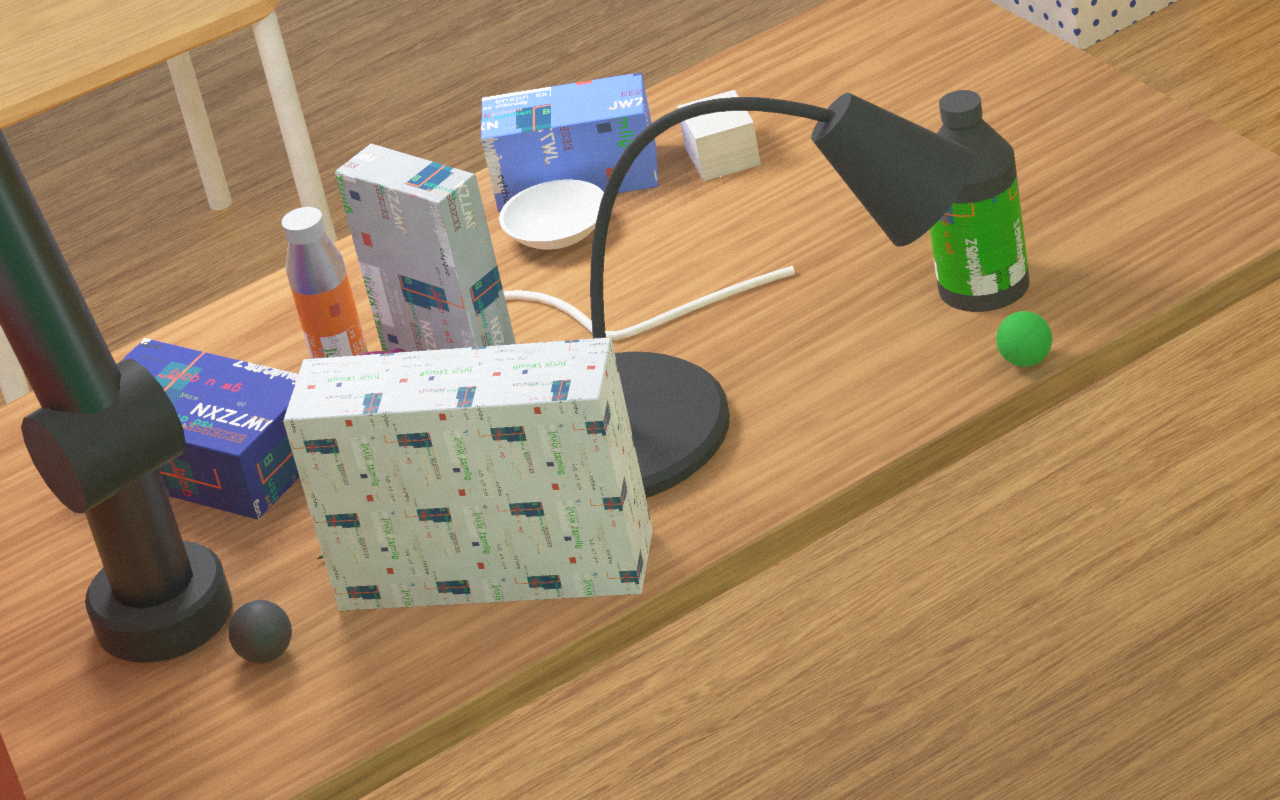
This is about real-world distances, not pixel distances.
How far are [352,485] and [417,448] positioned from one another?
58 mm

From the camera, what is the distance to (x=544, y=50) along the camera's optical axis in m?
4.175

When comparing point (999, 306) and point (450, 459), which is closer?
point (450, 459)

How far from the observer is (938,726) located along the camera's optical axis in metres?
3.041

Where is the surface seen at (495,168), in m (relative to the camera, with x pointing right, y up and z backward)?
(-0.115, 0.184, -2.593)

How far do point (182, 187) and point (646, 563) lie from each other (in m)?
1.953

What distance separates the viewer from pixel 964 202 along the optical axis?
2.341 metres

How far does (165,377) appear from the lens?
2403mm

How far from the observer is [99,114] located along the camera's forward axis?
4.238 metres

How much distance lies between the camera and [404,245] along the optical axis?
2329 millimetres

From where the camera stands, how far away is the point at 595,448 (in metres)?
2.131

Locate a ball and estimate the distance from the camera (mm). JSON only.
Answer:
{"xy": [1024, 339], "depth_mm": 2308}

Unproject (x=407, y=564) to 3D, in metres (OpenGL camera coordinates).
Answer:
(-0.157, -0.111, -2.211)

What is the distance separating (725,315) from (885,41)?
0.392m

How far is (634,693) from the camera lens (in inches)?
124.05

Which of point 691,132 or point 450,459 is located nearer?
point 450,459

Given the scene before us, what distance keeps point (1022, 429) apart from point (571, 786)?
2.132 ft

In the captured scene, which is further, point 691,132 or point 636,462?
point 691,132
